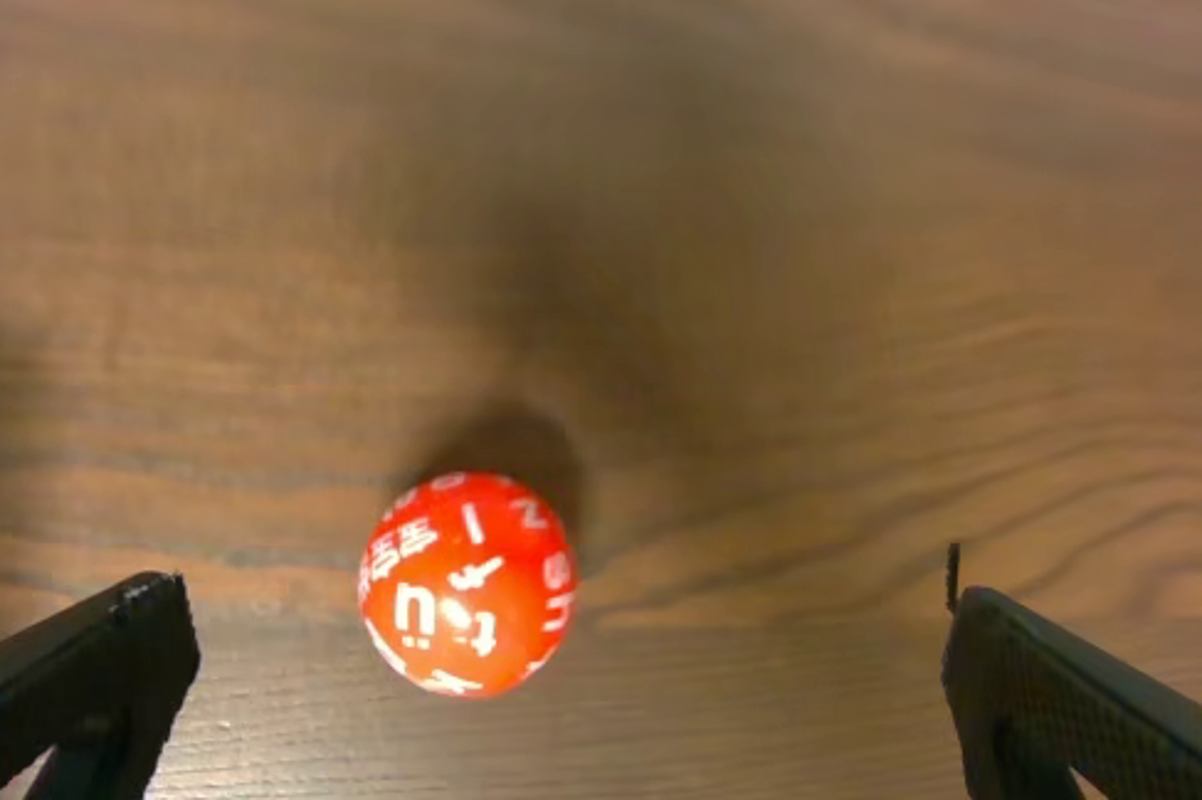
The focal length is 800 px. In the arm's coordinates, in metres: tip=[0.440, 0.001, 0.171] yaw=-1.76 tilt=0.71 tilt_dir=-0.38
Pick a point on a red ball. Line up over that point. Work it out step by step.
Red ball: at (470, 566)
Spot straight below the gripper: (485, 606)
Gap right in the picture ≈ -0.004 m
Gap up in the picture ≈ 0.009 m
Picture right, in the arm's axes = (cos(yaw), sin(yaw)) = (cos(-1.76), sin(-1.76)) = (-0.188, -0.982)
Picture up, in the arm's axes = (-sin(yaw), cos(yaw)) = (0.982, -0.188)
Move = gap right × picture right + gap up × picture up = -0.004 × (-0.188, -0.982) + 0.009 × (0.982, -0.188) = (0.010, 0.002) m
New position = tip + move = (0.440, 0.001) + (0.010, 0.002) = (0.450, 0.003) m
Length of the move = √(0.010² + 0.002²) = 0.010 m
Lined up before the move (within 0.02 m)? 0.010 < 0.02, so yes
